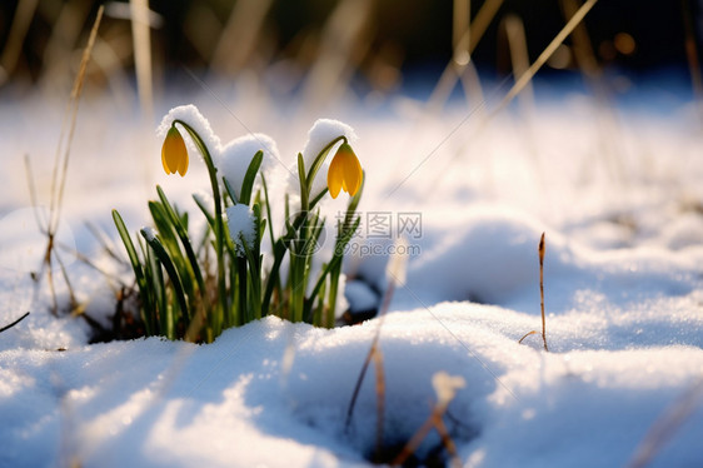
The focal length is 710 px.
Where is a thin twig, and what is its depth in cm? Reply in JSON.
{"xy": [542, 289], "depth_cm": 37.7}
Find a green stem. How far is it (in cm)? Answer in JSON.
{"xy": [217, 209], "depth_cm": 38.4}
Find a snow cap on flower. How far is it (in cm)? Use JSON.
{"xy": [320, 143], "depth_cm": 37.6}
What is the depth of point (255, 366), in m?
0.363
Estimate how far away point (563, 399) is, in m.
0.325
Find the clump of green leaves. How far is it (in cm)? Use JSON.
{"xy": [235, 249], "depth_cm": 40.1}
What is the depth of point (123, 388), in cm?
34.8
